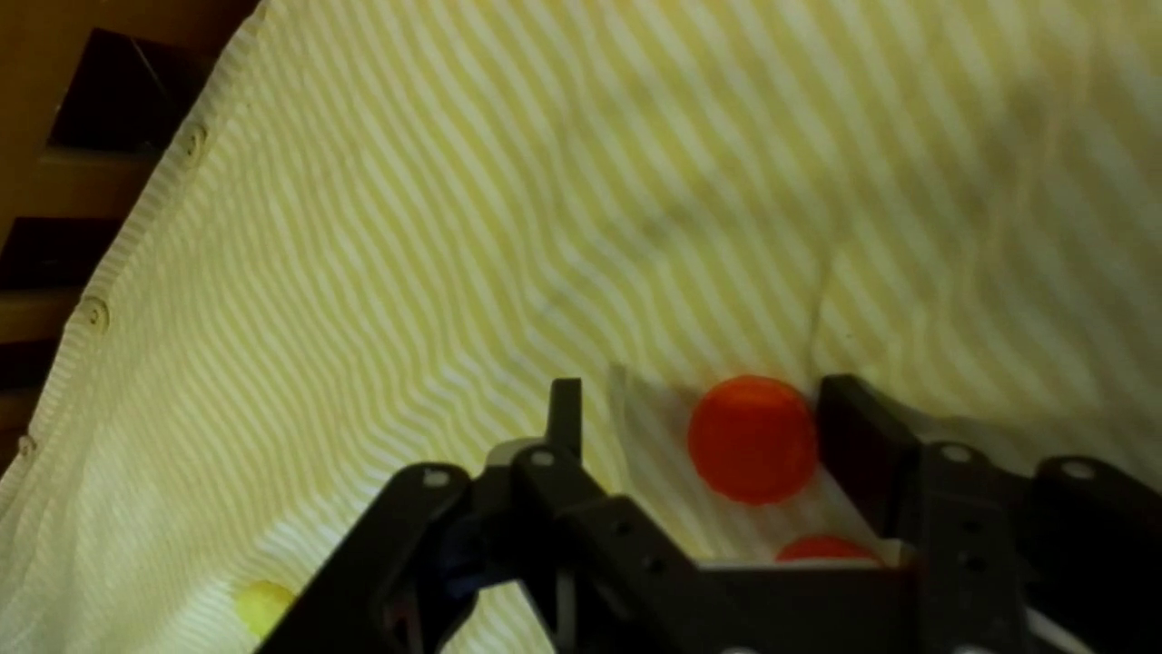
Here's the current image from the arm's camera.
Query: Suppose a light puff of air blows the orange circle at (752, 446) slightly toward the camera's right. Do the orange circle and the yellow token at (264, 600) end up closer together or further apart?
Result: further apart
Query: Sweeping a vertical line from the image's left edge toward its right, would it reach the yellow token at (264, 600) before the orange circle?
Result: yes
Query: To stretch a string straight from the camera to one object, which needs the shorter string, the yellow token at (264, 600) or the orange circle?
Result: the orange circle
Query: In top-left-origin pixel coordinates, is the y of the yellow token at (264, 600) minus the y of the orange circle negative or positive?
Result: positive
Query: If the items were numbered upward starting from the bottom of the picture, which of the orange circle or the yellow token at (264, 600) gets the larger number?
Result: the orange circle
